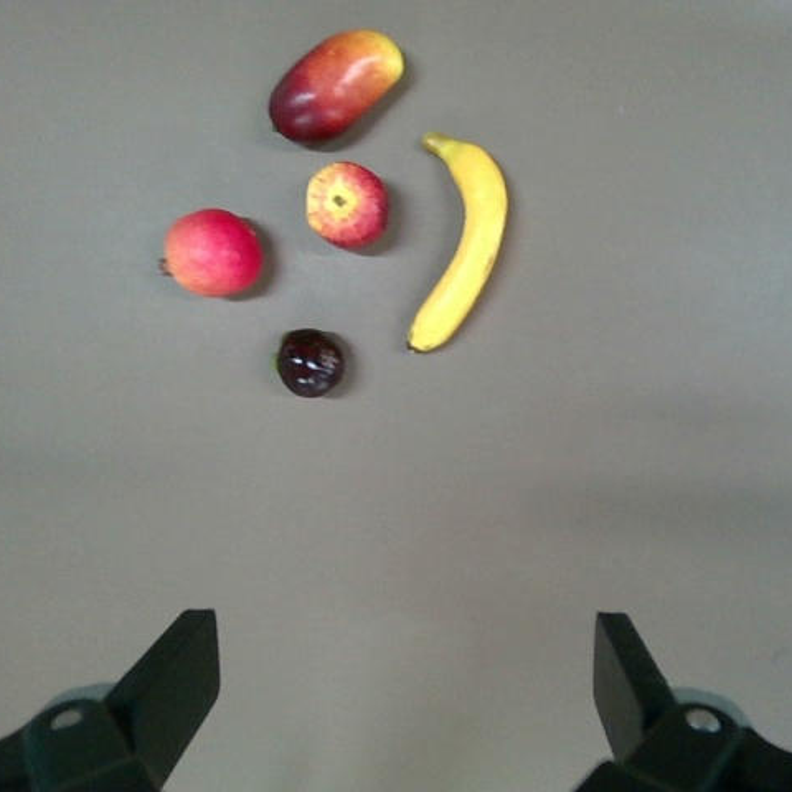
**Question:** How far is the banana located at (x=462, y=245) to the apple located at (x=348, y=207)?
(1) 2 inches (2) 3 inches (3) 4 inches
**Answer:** 3

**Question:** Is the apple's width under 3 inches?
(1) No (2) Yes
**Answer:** 2

